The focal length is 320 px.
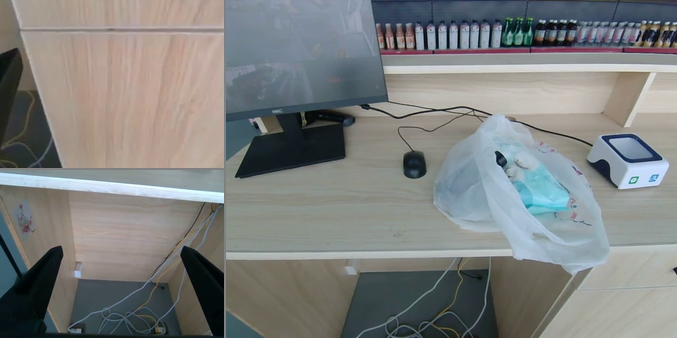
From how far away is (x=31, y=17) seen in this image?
32.3 centimetres

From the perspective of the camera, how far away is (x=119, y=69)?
39.8cm

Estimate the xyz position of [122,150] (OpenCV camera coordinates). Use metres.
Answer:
(0.020, 0.123, 0.598)

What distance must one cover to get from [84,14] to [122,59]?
84 millimetres

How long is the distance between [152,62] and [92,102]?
115mm

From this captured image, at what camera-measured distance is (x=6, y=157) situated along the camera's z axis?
1.16 metres

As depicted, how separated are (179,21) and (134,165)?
1.318ft

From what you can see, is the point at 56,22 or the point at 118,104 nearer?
the point at 56,22

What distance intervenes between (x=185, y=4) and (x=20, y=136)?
3.304 feet

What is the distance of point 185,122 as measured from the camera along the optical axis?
0.52 m

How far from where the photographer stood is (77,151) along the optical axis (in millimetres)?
596

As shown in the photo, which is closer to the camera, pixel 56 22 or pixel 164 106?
pixel 56 22

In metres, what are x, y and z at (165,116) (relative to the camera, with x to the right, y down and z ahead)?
(0.083, 0.050, 0.499)

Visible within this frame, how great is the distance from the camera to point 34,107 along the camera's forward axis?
49.64 inches

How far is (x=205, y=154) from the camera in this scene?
2.077ft

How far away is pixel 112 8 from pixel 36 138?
96.0cm

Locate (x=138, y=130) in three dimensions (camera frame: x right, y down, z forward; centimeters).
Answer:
(4.4, 7.8, 53.7)

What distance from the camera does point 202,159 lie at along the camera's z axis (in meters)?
0.65

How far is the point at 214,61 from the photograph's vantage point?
394 mm

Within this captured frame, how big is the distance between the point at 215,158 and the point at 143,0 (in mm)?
453
